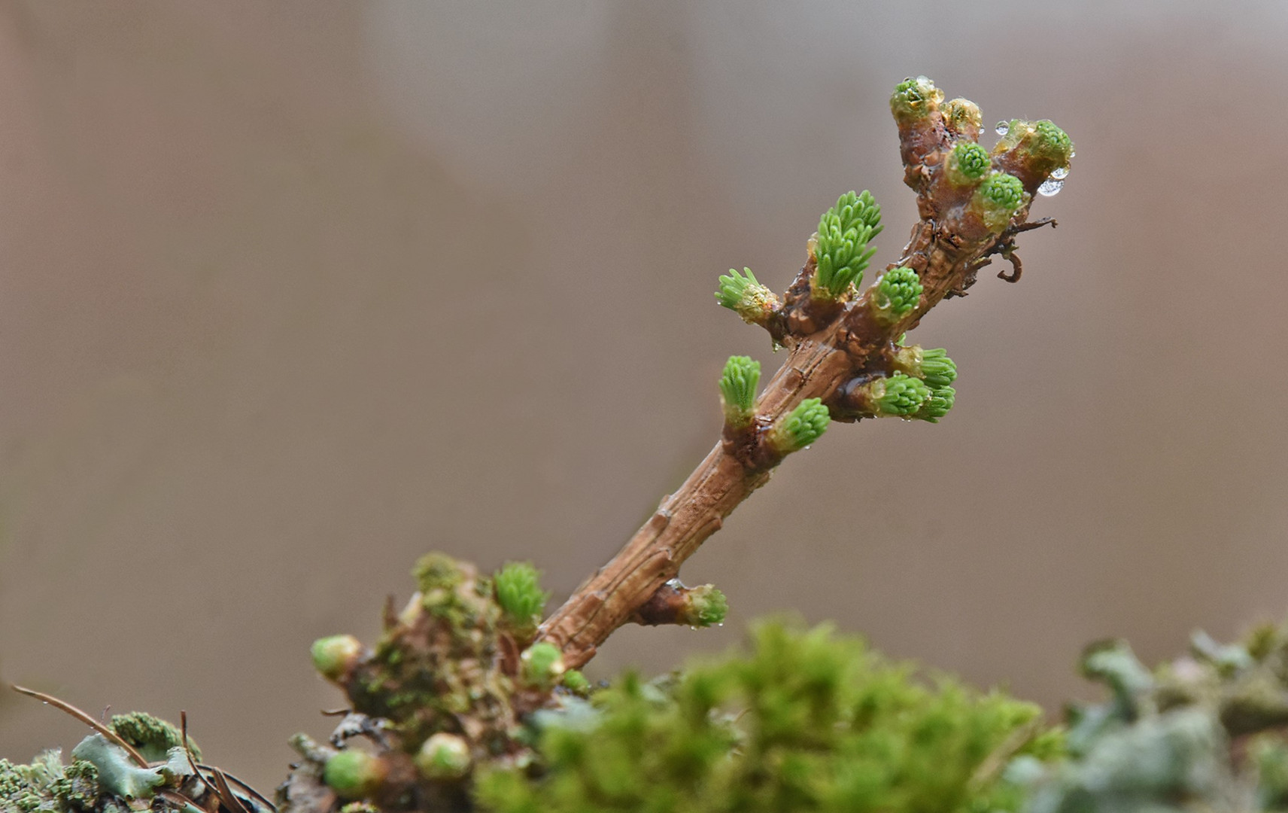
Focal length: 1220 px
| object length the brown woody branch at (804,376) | 0.05 m. |
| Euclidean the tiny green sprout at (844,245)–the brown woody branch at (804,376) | 0.01 m. |
